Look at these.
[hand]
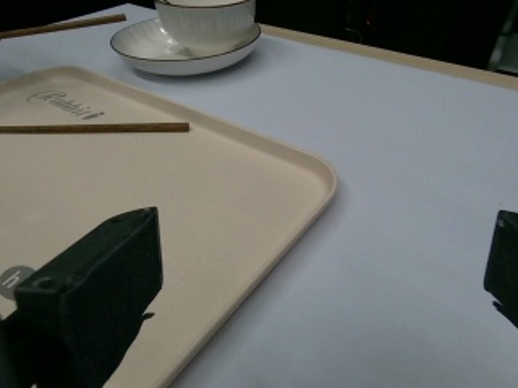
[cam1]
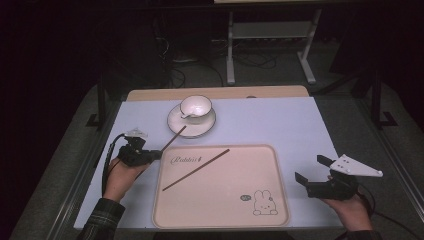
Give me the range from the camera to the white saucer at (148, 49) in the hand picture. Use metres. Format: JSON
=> {"value_m": 0.442}
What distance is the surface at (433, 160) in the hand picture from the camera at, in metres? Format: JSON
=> {"value_m": 0.272}
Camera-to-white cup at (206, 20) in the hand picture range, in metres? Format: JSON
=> {"value_m": 0.381}
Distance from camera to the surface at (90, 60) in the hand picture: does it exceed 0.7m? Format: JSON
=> {"value": false}
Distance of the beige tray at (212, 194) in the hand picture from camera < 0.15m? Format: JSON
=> {"value": false}
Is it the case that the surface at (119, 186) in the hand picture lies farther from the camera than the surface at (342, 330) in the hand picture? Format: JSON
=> {"value": true}
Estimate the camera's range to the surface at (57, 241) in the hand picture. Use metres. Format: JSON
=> {"value_m": 0.231}
